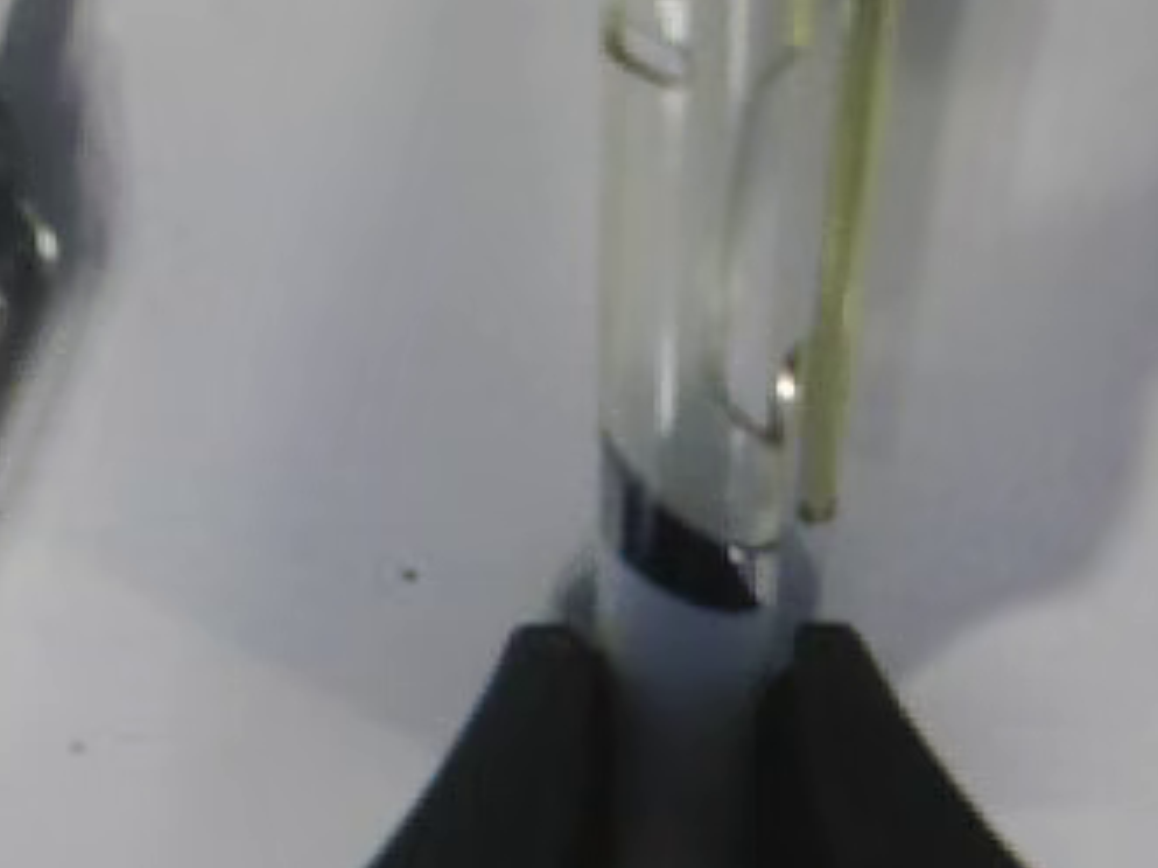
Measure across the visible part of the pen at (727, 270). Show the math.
Real size: about 1.6 cm
Edges: (602, 270), (858, 272)
Apparent size = sqrt((858 - 602)^2 + (272 - 270)^2) = 256 px
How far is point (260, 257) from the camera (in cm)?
10.9
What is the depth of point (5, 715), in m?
0.126
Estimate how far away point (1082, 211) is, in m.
0.105
